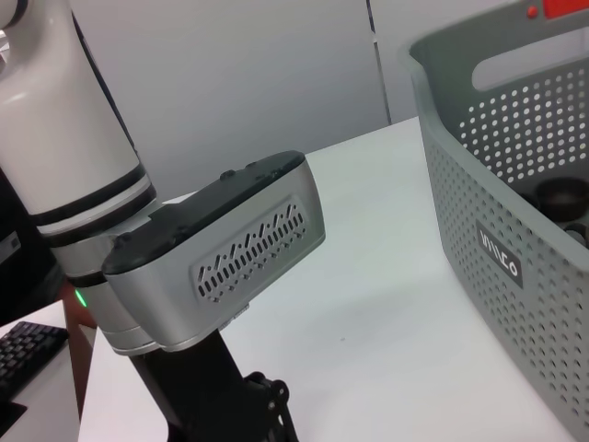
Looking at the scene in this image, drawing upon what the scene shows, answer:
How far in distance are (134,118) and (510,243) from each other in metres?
0.636

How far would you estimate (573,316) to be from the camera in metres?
0.276

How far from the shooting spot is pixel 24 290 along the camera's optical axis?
892mm

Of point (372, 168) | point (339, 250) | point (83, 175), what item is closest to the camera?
point (83, 175)

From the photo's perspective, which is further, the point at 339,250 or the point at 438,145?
the point at 339,250

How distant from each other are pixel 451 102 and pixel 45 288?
0.821m

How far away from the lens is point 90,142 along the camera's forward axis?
257 millimetres

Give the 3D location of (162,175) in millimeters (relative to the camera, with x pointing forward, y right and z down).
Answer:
(868, -214, -76)

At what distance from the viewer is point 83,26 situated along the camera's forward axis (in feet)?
2.443

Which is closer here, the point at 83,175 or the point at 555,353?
the point at 83,175

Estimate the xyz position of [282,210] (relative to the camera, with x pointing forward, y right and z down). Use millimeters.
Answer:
(266, -9, -7)

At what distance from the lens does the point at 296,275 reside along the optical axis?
21.45 inches

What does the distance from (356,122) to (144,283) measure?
0.666 meters

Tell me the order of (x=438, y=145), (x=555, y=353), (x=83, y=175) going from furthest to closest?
1. (x=438, y=145)
2. (x=555, y=353)
3. (x=83, y=175)

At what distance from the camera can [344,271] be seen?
52.9 cm

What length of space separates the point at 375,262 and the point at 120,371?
25.3 cm

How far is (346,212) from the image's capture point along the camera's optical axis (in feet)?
2.016

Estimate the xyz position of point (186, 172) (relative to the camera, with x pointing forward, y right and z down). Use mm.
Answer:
(869, -177, -80)

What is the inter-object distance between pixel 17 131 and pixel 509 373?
33.5 centimetres

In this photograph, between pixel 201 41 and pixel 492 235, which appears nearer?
pixel 492 235

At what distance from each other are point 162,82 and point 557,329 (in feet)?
2.121

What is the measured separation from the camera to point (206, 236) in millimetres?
241

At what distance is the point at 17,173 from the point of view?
25.4 cm
